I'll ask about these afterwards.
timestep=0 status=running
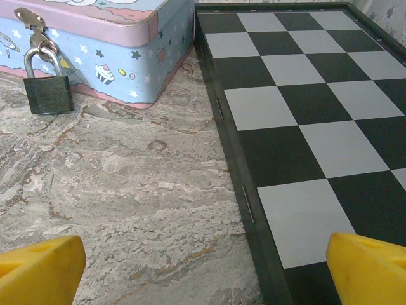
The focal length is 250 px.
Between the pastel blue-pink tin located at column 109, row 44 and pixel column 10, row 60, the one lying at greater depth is pixel column 10, row 60.
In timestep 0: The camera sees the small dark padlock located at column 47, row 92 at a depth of 19.5 centimetres.
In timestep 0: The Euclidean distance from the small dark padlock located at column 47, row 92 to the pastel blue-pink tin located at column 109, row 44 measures 6.7 centimetres.
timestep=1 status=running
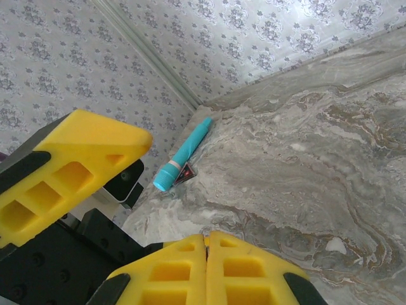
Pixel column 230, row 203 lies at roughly 42.9 centimetres from the camera.
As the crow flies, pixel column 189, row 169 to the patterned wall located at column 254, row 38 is 36.1 centimetres.
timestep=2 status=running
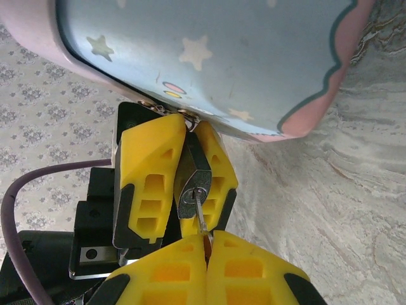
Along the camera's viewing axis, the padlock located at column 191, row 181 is 10.7 centimetres out.
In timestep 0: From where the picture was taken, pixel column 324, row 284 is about 10.2 centimetres away.
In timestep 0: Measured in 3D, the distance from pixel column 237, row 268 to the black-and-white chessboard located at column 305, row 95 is 12.4 centimetres.
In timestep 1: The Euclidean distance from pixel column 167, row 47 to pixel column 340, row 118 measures 57.3 centimetres.
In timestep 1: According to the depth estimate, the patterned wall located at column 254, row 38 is 61.4 centimetres from the camera.
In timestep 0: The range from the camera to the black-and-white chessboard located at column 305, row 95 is 17.6 centimetres.
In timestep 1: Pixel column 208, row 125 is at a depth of 67.0 centimetres.
